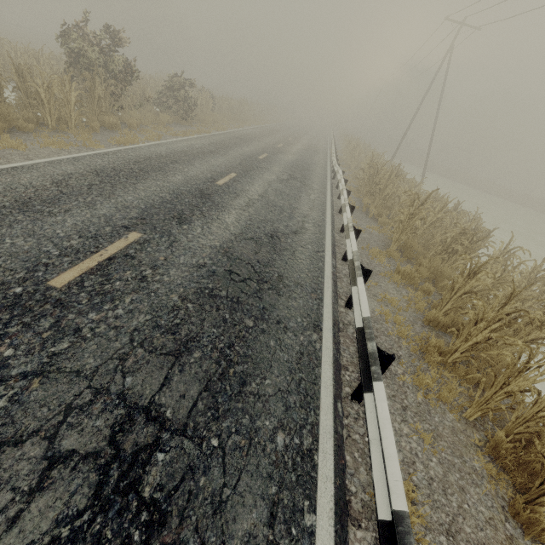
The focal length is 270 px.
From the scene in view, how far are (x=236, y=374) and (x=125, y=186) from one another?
5434mm

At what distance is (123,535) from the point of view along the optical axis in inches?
73.2

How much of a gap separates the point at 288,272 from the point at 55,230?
12.9 ft

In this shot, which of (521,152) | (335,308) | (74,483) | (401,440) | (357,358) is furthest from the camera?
(521,152)

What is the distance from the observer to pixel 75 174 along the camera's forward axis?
6.29 m

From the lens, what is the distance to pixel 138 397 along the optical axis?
8.54ft

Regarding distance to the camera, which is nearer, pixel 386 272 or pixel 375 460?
pixel 375 460

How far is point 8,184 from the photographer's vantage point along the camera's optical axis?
5.14 m

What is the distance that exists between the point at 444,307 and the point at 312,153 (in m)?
17.6

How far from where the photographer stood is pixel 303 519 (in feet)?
7.41

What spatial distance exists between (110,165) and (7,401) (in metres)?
6.76

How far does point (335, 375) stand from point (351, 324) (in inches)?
55.0

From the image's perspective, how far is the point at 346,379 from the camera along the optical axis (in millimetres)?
3785

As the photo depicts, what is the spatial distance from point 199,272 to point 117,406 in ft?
7.71

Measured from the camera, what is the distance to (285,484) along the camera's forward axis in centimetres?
242

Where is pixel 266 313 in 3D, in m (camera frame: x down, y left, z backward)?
(0.63, 0.10, -4.16)

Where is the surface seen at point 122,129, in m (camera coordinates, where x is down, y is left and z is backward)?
(-6.18, 6.48, -11.74)

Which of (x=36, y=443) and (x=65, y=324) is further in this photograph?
(x=65, y=324)

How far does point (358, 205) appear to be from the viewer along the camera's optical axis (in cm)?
1232

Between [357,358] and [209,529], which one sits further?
[357,358]

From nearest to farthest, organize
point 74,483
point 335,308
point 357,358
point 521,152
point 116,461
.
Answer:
point 74,483 → point 116,461 → point 357,358 → point 335,308 → point 521,152
